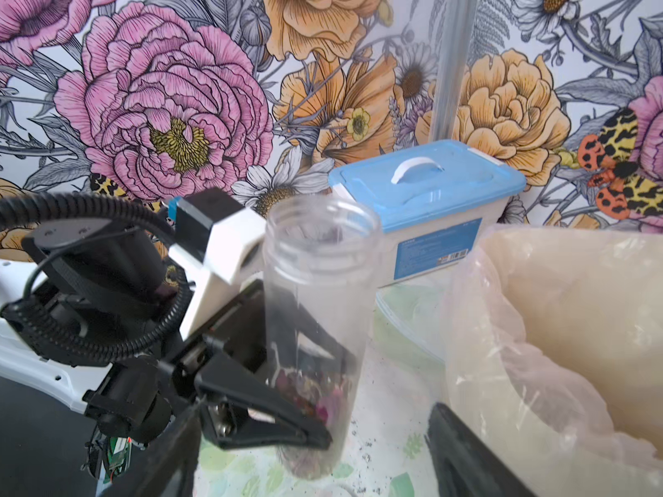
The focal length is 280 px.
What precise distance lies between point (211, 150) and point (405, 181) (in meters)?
0.380

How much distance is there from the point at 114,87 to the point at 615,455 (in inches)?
25.73

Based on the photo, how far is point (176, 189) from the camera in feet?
1.766

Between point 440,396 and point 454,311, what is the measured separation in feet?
0.722

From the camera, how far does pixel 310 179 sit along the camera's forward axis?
653 millimetres

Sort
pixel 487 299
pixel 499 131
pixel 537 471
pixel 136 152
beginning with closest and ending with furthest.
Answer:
pixel 537 471
pixel 487 299
pixel 136 152
pixel 499 131

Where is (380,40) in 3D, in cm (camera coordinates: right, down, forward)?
(9.3, -37.6, 56.5)

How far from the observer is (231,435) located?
0.522 ft

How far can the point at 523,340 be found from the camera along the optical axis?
0.211m

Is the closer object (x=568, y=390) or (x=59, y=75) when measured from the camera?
(x=568, y=390)

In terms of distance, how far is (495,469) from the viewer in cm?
6.8

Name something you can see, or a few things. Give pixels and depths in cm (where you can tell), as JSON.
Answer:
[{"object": "bagged bin", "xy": [588, 301], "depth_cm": 32.6}, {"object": "lidless jar", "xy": [315, 266]}]

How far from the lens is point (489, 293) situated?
0.234 m

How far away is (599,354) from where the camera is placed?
33.9 cm

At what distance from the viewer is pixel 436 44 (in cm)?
61.5

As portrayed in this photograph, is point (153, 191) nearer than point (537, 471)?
No

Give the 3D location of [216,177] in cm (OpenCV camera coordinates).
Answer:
(-23.6, -13.5, 55.8)

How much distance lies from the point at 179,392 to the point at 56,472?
17.85 inches
